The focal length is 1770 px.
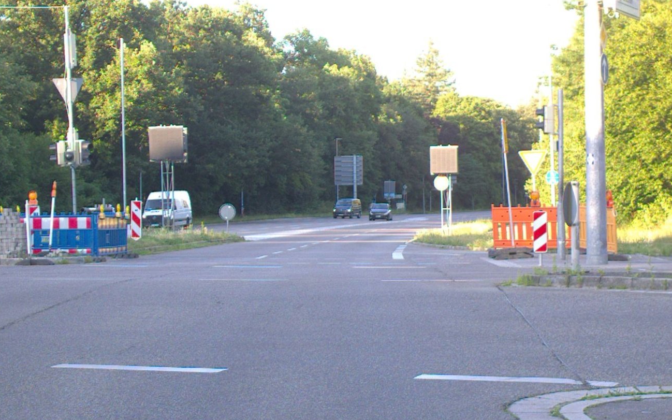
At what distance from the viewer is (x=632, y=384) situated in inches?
510

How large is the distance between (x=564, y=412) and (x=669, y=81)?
51.2m

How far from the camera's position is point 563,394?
40.9 feet

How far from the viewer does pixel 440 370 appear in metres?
13.8

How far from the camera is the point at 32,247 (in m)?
38.1

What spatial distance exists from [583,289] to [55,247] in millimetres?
19076

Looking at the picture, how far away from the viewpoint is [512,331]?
55.3 feet

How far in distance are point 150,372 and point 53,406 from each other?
2091mm

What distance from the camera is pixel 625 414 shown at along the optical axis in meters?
11.5

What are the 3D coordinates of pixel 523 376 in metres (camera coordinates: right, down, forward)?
(1.41, 1.24, 13.39)

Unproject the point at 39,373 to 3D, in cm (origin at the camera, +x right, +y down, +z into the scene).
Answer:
(-234, 129, 1401)

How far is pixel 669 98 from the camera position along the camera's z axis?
5992 cm

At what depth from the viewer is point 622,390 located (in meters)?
12.6

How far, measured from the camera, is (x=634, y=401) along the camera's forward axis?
12.1m

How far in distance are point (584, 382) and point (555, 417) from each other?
1558 mm

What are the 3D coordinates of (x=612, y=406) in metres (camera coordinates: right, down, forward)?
(1.85, 1.30, 11.84)
